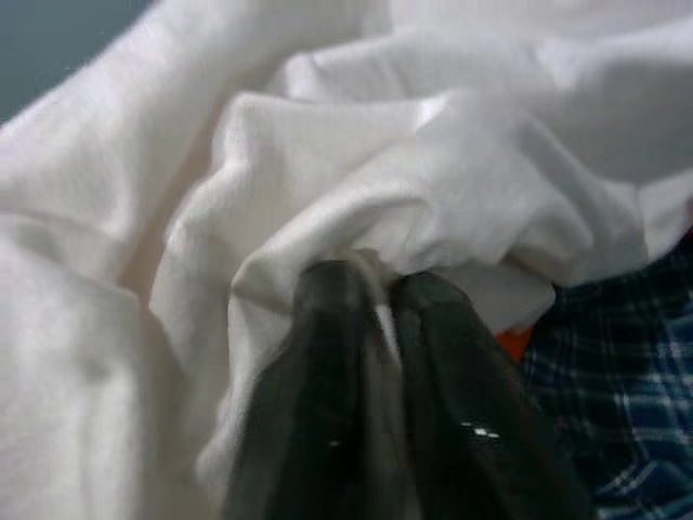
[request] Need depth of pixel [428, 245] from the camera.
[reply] Around 8.5 cm.
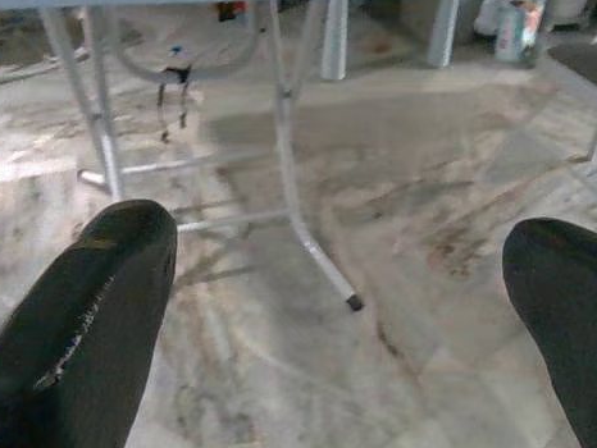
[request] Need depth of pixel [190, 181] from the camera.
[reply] Around 133.3 cm.
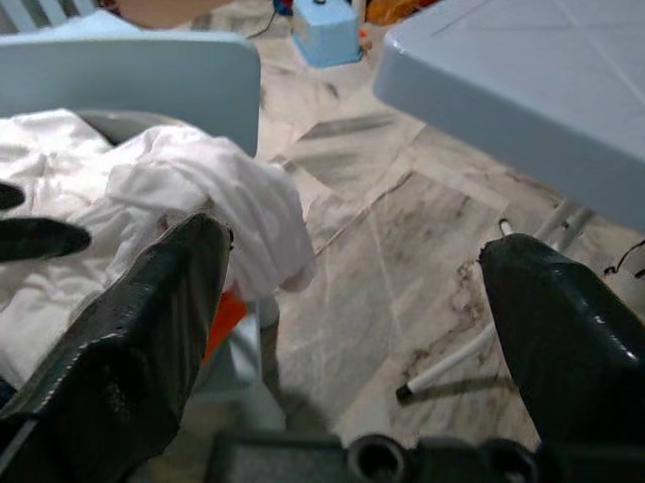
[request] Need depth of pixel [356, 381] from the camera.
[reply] Around 85.8 cm.
